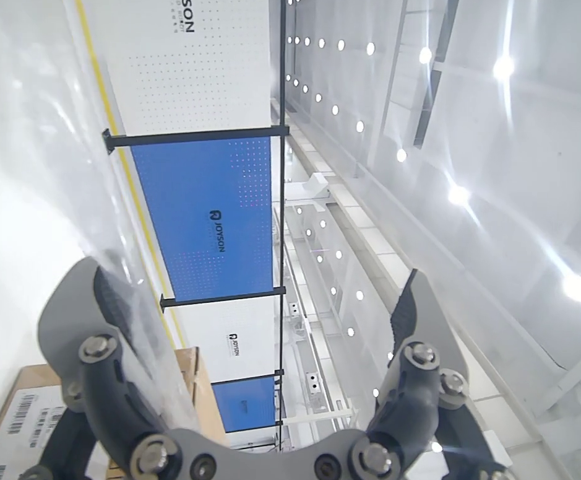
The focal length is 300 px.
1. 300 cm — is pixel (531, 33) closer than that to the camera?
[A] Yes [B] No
B
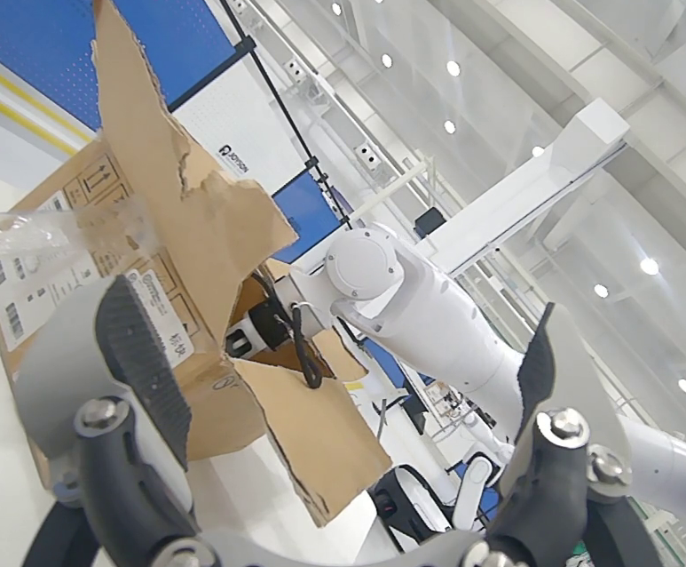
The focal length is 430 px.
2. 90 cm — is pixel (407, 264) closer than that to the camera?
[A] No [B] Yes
B
